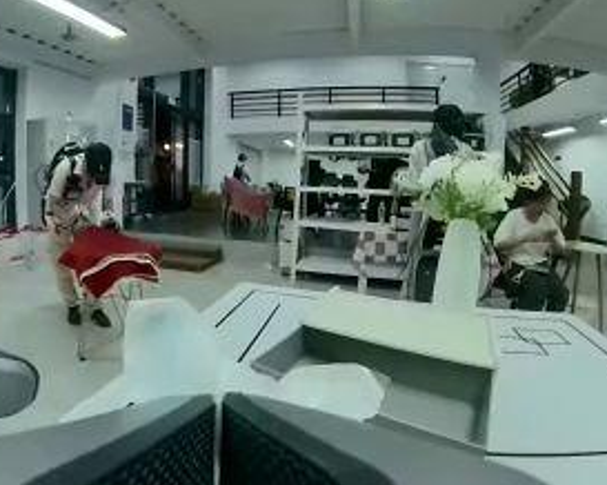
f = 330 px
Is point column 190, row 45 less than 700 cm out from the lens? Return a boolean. True
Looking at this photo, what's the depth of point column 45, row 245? I'd estimate 309 cm.
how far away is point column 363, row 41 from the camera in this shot Roughly 352 cm from the viewpoint.
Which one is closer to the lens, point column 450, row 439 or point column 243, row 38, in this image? Point column 450, row 439 is closer to the camera.
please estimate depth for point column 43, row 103 Depth: 321 cm.
